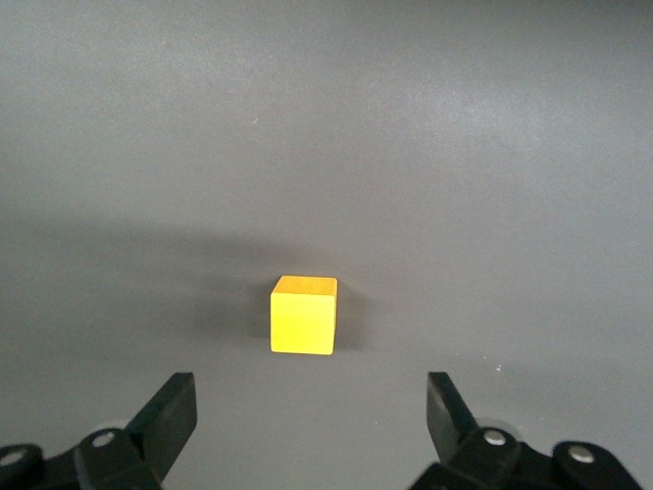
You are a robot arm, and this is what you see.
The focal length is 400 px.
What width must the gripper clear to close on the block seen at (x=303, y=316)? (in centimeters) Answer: 5.2 cm wide.
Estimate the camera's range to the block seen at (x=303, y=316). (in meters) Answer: I'd say 0.310 m.
